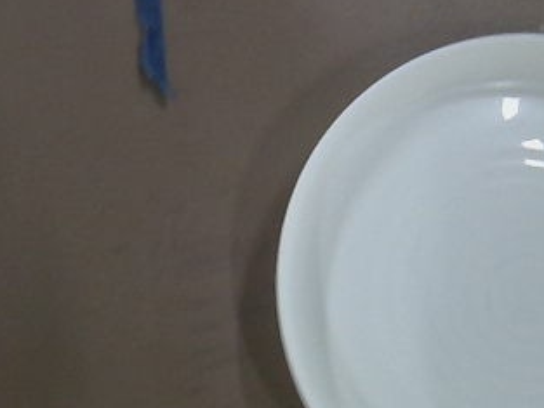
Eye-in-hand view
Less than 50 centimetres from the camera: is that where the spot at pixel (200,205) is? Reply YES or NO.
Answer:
YES
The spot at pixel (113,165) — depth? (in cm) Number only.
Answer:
28.7
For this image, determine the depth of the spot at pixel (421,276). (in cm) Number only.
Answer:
28.9
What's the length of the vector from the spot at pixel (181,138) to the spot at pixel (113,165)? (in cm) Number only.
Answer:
2.6
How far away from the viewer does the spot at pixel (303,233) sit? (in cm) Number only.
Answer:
27.5
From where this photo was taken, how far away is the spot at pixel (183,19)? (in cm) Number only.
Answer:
30.2
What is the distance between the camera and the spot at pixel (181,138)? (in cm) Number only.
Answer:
29.2
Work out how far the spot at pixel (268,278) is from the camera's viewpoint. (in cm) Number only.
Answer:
28.6
